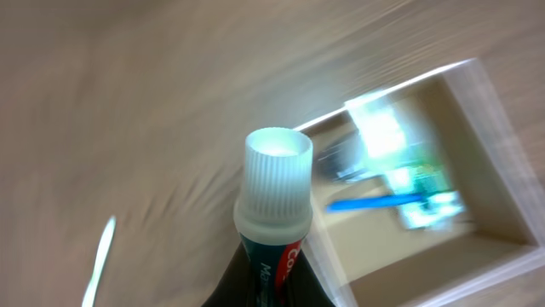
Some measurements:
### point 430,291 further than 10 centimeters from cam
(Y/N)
Y.

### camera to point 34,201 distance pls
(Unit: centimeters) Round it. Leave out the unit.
37

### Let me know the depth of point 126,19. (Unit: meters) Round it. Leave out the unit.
0.39

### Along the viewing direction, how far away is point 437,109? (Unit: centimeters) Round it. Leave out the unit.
29

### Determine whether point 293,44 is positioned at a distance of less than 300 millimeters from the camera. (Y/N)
N.

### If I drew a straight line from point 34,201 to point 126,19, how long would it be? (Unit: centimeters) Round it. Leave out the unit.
28

